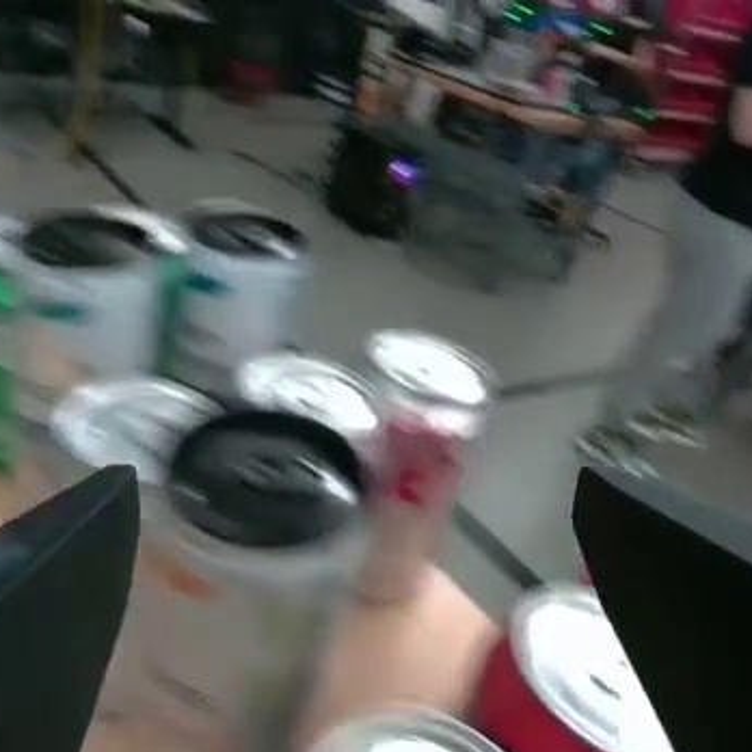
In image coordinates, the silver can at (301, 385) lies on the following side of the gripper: left.
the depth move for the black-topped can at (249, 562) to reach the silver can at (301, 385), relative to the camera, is farther
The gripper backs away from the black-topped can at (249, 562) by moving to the right.
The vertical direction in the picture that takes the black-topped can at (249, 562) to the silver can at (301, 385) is up.
